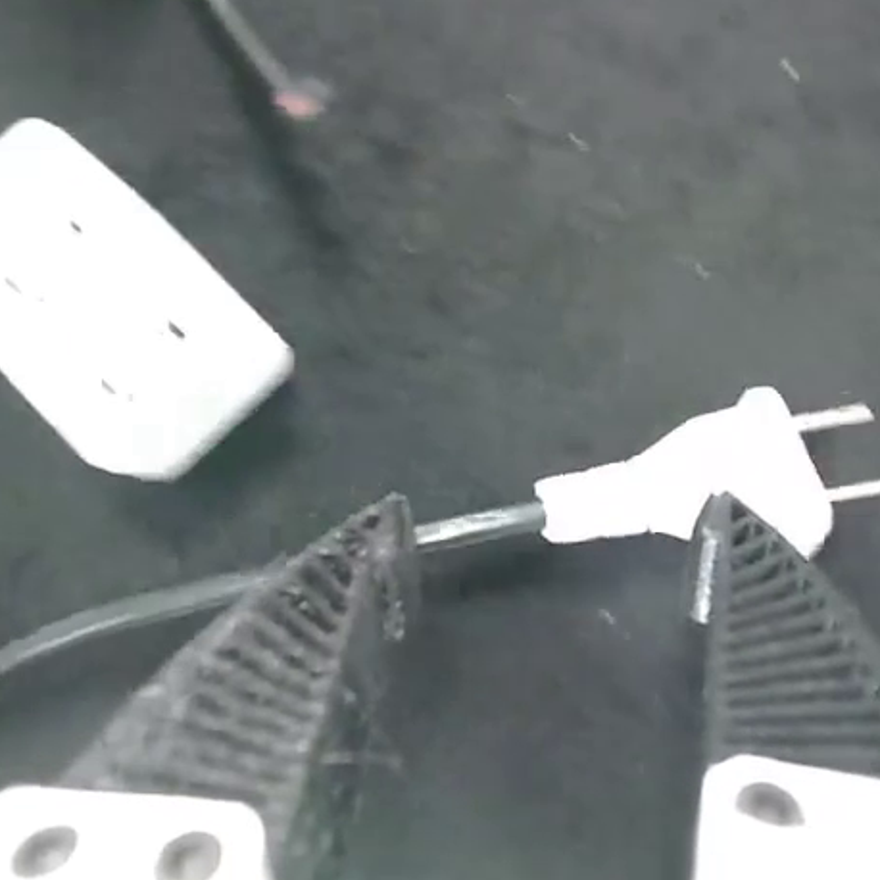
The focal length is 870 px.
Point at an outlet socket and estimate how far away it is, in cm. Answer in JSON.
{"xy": [91, 346], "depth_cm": 12.3}
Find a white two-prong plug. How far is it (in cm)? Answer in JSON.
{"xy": [706, 483], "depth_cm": 13.3}
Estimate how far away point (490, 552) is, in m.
0.14
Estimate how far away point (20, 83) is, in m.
0.14
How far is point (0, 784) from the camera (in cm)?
13.5
